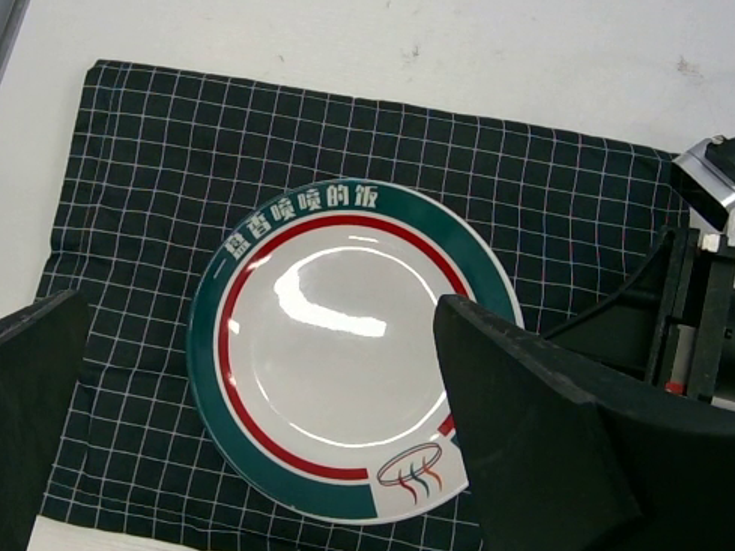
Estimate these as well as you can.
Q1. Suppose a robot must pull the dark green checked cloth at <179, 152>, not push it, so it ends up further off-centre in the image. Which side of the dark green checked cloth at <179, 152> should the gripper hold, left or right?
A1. left

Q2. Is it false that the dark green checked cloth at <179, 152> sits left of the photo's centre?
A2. no

